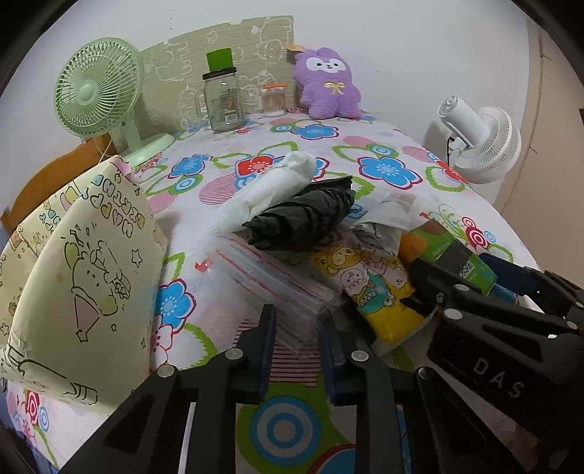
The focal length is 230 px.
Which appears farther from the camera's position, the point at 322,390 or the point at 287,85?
the point at 287,85

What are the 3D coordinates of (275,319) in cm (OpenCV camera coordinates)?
(-1.0, 3.2, 10.8)

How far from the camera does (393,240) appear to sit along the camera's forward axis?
0.401 ft

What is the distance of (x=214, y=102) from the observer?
353 millimetres

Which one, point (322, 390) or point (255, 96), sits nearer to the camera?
point (322, 390)

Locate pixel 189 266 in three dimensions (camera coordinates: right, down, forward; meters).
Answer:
(-0.084, 0.010, 0.167)

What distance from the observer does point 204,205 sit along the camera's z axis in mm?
222

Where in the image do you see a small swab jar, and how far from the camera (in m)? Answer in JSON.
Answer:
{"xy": [274, 100], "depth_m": 0.425}

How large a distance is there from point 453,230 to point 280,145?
10.47 inches

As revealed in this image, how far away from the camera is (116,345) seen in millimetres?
83

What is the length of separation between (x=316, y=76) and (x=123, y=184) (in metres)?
0.450

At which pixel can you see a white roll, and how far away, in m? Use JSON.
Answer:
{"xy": [270, 190], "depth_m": 0.137}

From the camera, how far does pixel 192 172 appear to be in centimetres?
28.4

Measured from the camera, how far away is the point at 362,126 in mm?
374

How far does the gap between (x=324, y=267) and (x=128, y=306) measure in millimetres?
120

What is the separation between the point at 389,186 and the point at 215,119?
37.0 centimetres

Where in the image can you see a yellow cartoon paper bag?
(73, 277)

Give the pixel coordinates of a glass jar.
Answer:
(221, 98)

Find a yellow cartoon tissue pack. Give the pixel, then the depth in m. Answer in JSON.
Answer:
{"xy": [376, 292], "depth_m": 0.114}

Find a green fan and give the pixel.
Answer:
(95, 95)

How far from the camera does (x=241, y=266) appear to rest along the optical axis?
0.424 ft

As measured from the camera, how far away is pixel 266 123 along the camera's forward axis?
41.2 centimetres

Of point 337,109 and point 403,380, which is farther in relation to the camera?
point 337,109
